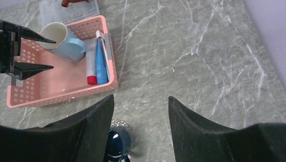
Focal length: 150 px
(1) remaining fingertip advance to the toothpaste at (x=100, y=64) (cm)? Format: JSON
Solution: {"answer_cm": 22.9}
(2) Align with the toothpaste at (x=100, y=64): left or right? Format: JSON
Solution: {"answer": "left"}
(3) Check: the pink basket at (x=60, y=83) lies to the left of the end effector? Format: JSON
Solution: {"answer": true}
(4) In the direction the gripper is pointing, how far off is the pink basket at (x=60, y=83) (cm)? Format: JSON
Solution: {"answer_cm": 21.1}
